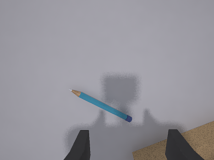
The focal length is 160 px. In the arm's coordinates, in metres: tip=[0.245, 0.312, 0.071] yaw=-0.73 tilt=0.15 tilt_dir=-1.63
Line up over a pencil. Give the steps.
Pencil: at (101, 105)
Spot straight below the gripper: (112, 78)
Gap right in the picture: about -0.015 m
Gap up in the picture: about -0.033 m
Picture right, in the arm's axes = (cos(yaw), sin(yaw)) = (cos(-0.73), sin(-0.73)) = (0.745, -0.667)
Picture up, in the arm's axes = (-sin(yaw), cos(yaw)) = (0.667, 0.745)
Move = gap right * picture right + gap up * picture up = -0.015 * (0.745, -0.667) + (-0.033) * (0.667, 0.745) = (-0.033, -0.015) m
Goal = tip + move = (0.245, 0.312) + (-0.033, -0.015) = (0.212, 0.297) m
Length of the move = sqrt((-0.033)^2 + (-0.015)^2) = 0.036 m
Already lined up (within 0.02 m)? 0.036 >= 0.02, so no
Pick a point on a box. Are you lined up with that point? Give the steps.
Box: at (200, 139)
Spot straight below the gripper: (112, 78)
Gap right in the picture: about 0.119 m
Gap up in the picture: about -0.088 m
Picture right, in the arm's axes = (cos(yaw), sin(yaw)) = (cos(-0.73), sin(-0.73)) = (0.745, -0.667)
Picture up, in the arm's axes = (-sin(yaw), cos(yaw)) = (0.667, 0.745)
Move = gap right * picture right + gap up * picture up = 0.119 * (0.745, -0.667) + (-0.088) * (0.667, 0.745) = (0.030, -0.145) m
Goal = tip + move = (0.245, 0.312) + (0.030, -0.145) = (0.275, 0.167) m
Length of the move = sqrt(0.030^2 + (-0.145)^2) = 0.148 m
Lined up (within 0.02 m)? 0.148 >= 0.02, so no
